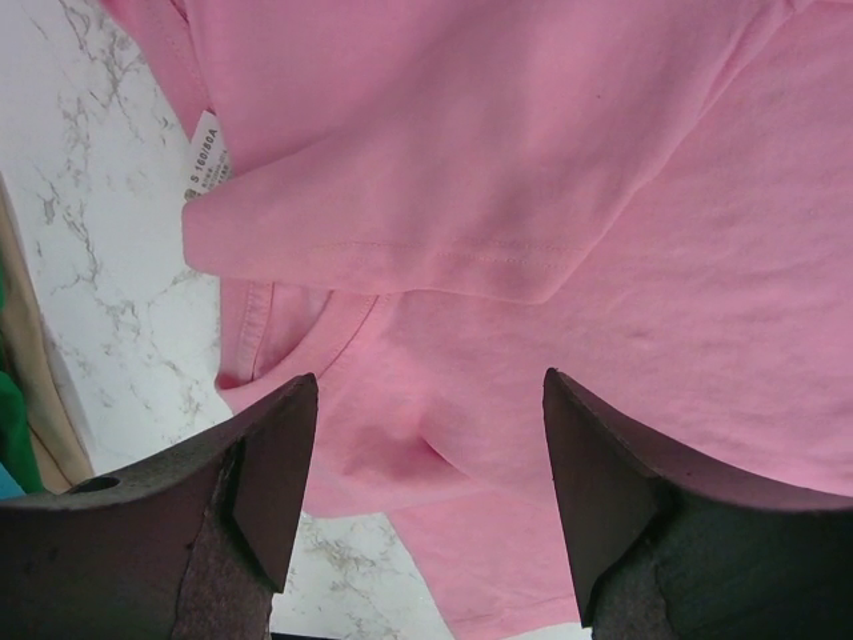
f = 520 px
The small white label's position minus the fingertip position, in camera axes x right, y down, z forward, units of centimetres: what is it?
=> (-9.1, -8.0, 6.3)
